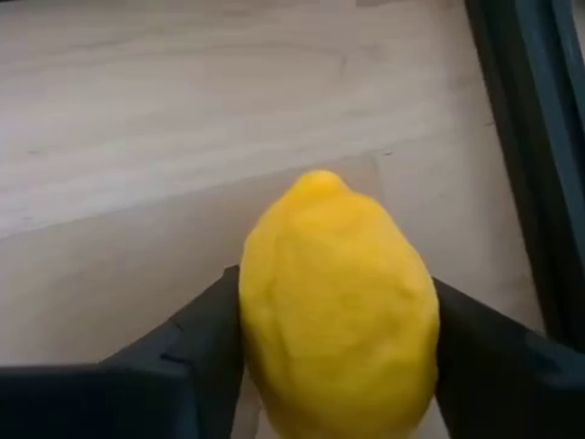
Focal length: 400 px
From the point at (294, 340) to the lemon @ (330, 255) it is 19 millimetres.
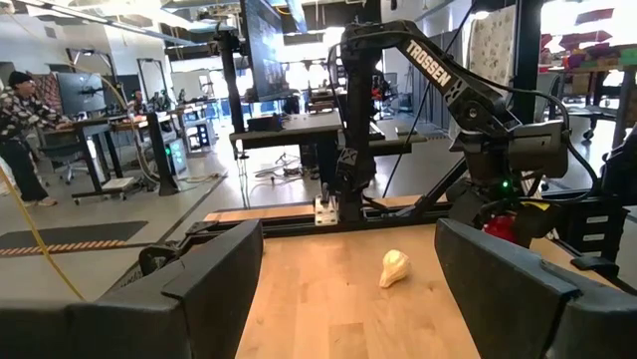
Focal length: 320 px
From the garlic bulb @ (396, 268) to the point at (572, 19) it is 3770 millimetres.
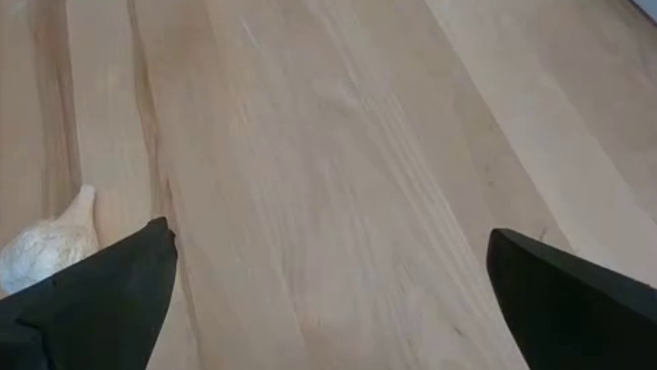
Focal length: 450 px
From the point at (57, 145) to the garlic bulb @ (46, 253) it is 88 millimetres.
